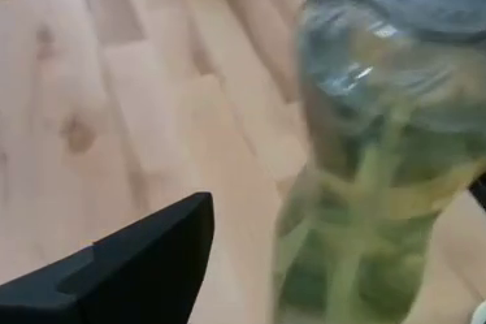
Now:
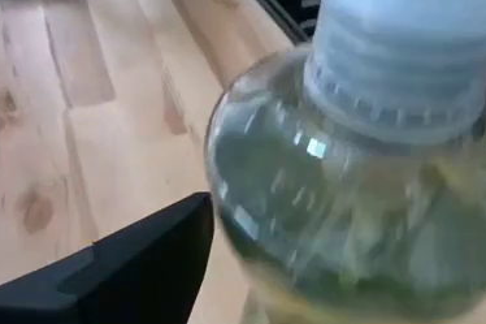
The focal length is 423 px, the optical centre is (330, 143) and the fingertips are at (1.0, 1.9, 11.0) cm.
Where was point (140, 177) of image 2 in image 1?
[172, 112]
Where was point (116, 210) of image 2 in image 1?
[151, 139]
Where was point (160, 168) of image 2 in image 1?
[189, 104]
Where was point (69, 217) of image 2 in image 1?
[109, 143]
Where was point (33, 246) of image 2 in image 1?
[77, 165]
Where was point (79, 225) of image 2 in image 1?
[119, 151]
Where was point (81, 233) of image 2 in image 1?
[120, 157]
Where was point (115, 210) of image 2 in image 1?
[150, 139]
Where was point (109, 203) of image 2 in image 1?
[145, 133]
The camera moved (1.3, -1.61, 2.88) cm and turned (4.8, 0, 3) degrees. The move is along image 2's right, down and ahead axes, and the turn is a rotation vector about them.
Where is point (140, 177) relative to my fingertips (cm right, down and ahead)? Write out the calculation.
Same point in image 1: (172, 112)
Lens distortion: small
Without the rotation = (172, 112) rotated by (-4.8, 0, -3) degrees = (172, 156)
Shift in x = 172 - 140 = 32 px
Pixels from centre = 172 - 330 = -158 px
Depth = (focal length * move right - pixels from centre * move ahead) / shift = (423 * 1.3 - (-158) * 2.88) / 32 = (549.9 - (-455.04)) / 32 = 1004.94 / 32 = 31.4 cm
Right of the camera = (x - centre x) * depth / focal length = (140 - 330) * 31.4 / 423 = -14.1 cm
Down from the camera = (y - centre y) * depth / focal length = (177 - 143) * 31.4 / 423 = 2.5 cm
Offset = (right, down, depth) - fingertips = (-14.1, 2.5, 31.4) - (1.0, 1.9, 11.0) = (-15.1, 0.6, 20.4) cm
Between the fingers? no
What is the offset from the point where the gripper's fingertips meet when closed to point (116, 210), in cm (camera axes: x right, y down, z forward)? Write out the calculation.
Same point in image 1: (151, 139)
Lens distortion: small
Without the rotation = (151, 139) rotated by (-4.8, 0, -3) degrees = (151, 184)
Shift in x = 151 - 116 = 35 px
Pixels from centre = 151 - 330 = -179 px
Depth = (focal length * move right - pixels from centre * move ahead) / shift = (423 * 1.3 - (-179) * 2.88) / 35 = (549.9 - (-515.52)) / 35 = 1065.42 / 35 = 30.4 cm
Right of the camera = (x - centre x) * depth / focal length = (116 - 330) * 30.4 / 423 = -15.4 cm
Down from the camera = (y - centre y) * depth / focal length = (210 - 143) * 30.4 / 423 = 4.8 cm
Offset = (right, down, depth) - fingertips = (-15.4, 4.8, 30.4) - (1.0, 1.9, 11.0) = (-16.4, 2.9, 19.4) cm
Between the fingers? no
